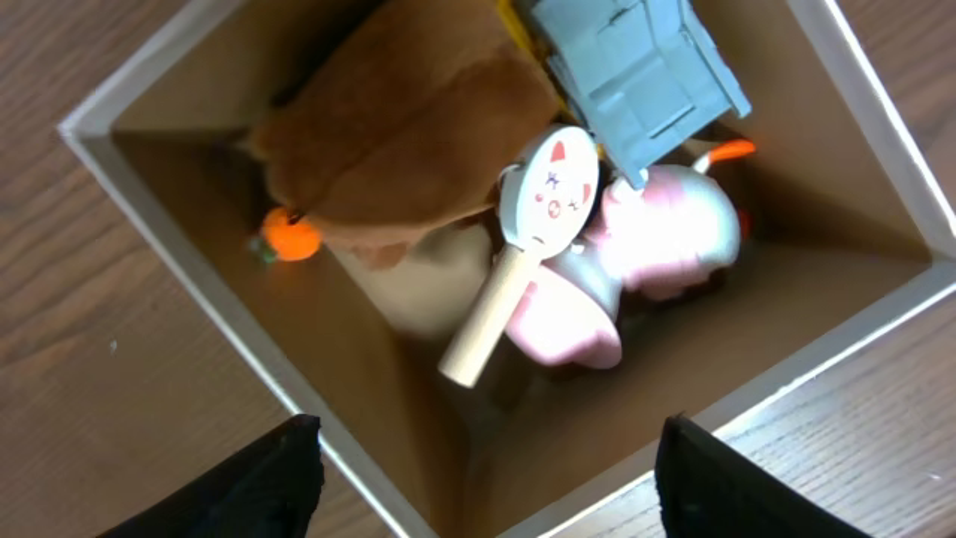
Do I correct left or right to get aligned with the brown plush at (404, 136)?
Left

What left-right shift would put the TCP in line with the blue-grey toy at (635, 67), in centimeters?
Right by 5.1 cm

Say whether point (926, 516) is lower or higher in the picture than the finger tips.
Lower

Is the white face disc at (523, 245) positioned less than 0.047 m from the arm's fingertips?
Nope

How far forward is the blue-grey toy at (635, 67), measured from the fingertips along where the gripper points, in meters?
0.100 m

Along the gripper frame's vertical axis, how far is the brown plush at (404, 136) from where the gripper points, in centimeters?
Up by 4.3 cm

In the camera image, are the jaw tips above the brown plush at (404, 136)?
Nope

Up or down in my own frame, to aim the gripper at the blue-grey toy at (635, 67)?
Up

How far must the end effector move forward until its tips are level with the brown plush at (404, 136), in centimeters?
8.4 cm

